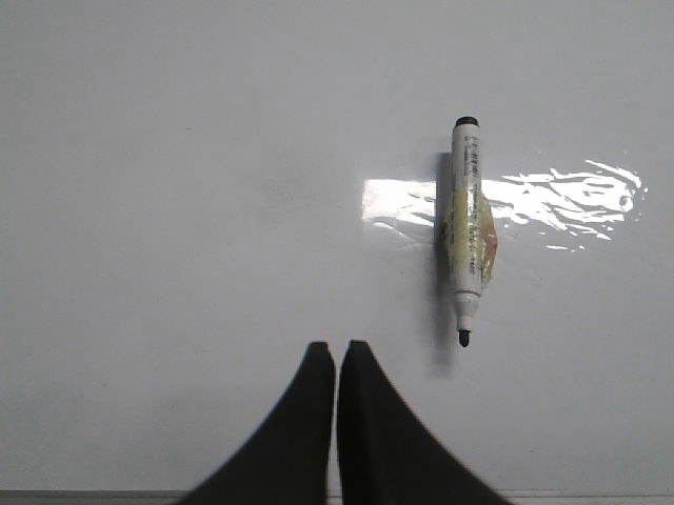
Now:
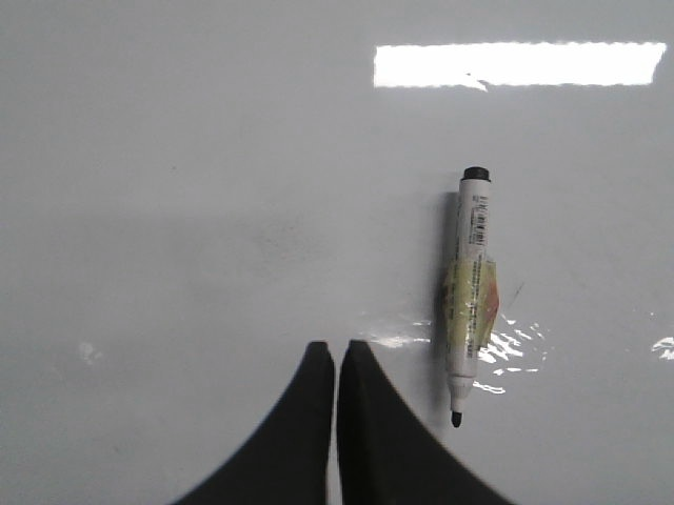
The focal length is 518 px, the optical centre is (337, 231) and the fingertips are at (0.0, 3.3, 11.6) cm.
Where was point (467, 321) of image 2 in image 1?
[468, 241]
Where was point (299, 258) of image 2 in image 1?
[304, 204]
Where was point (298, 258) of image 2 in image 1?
[303, 204]
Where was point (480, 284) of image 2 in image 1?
[478, 210]
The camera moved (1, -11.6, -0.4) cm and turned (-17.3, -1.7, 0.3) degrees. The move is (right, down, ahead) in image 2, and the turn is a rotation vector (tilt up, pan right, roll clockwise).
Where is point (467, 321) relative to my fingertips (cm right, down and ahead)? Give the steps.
Match in image 1: (468, 241)
Lens distortion: small
Corrected for the turn = (468, 241) rotated by (17.3, 1.7, -0.3) degrees = (490, 79)
Parallax in y = 79 - 321 = -242 px
Pixels from centre = 79 - 231 = -152 px
Depth = (focal length * move down - pixels from centre * move ahead) / parallax = (518 * (-11.6) - (-152) * (-0.4)) / (-242) = (-6008.8 - 60.8) / (-242) = -6069.6 / (-242) = 25.1 cm
Right of the camera = (x - centre x) * depth / focal length = (467 - 337) * 25.1 / 518 = 6.3 cm
Down from the camera = (y - centre y) * depth / focal length = (321 - 231) * 25.1 / 518 = 4.4 cm
Offset = (right, down, depth) - fingertips = (6.3, 4.4, 25.1) - (0.0, 3.3, 11.6) = (6.3, 1.1, 13.5) cm
Is that point where the fingertips would close? no
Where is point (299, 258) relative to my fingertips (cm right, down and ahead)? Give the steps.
Match in image 1: (304, 204)
Lens distortion: small
Corrected for the turn = (304, 204) rotated by (17.3, 1.7, -0.3) degrees = (317, 40)
Parallax in y = 40 - 258 = -218 px
Pixels from centre = 40 - 231 = -191 px
Depth = (focal length * move down - pixels from centre * move ahead) / parallax = (518 * (-11.6) - (-191) * (-0.4)) / (-218) = (-6008.8 - 76.4) / (-218) = -6085.2 / (-218) = 27.9 cm
Right of the camera = (x - centre x) * depth / focal length = (299 - 337) * 27.9 / 518 = -2.0 cm
Down from the camera = (y - centre y) * depth / focal length = (258 - 231) * 27.9 / 518 = 1.5 cm
Offset = (right, down, depth) - fingertips = (-2.0, 1.5, 27.9) - (0.0, 3.3, 11.6) = (-2.0, -1.8, 16.3) cm
Is that point where the fingertips would close? no
